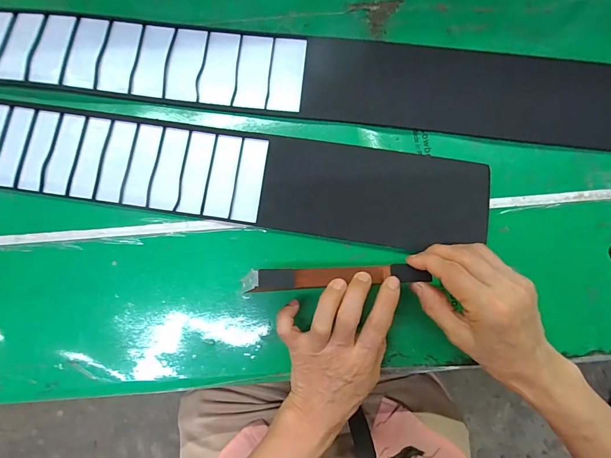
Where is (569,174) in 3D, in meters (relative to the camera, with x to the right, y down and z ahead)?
(0.269, -0.056, 0.382)

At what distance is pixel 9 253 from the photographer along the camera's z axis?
323 millimetres

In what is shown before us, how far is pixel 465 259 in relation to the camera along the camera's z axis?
0.275m

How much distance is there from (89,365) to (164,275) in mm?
107

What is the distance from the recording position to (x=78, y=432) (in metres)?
0.899

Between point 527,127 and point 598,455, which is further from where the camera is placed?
point 527,127

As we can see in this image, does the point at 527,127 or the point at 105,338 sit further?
the point at 527,127

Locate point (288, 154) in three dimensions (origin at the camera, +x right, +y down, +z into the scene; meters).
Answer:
(-0.019, -0.077, 0.358)

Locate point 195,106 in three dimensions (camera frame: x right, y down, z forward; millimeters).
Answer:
(-119, -131, 363)

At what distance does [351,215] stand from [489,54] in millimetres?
231

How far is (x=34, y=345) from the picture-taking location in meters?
0.313

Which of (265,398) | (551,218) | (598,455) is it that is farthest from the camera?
(265,398)

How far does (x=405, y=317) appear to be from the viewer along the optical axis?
34.1cm

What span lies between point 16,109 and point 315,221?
1.143ft

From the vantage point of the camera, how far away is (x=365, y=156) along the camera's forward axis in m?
0.368

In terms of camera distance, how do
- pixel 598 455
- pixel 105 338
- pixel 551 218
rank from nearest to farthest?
pixel 598 455, pixel 105 338, pixel 551 218

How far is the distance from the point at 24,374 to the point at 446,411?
0.470 meters

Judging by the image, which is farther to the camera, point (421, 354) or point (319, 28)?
point (319, 28)

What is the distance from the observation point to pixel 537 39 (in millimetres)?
398

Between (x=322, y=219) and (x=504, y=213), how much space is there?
183 mm

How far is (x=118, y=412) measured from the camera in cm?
91.2

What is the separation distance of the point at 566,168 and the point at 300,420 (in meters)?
0.363

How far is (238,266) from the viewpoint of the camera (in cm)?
34.0
